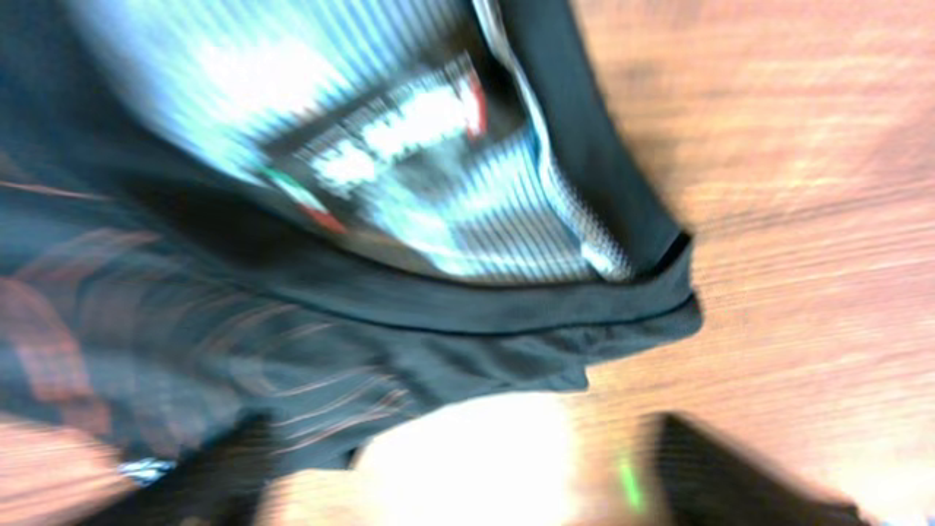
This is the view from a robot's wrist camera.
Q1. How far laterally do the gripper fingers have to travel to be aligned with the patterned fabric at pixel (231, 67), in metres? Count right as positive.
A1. -0.046

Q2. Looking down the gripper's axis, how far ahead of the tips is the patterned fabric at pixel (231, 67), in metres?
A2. 0.028

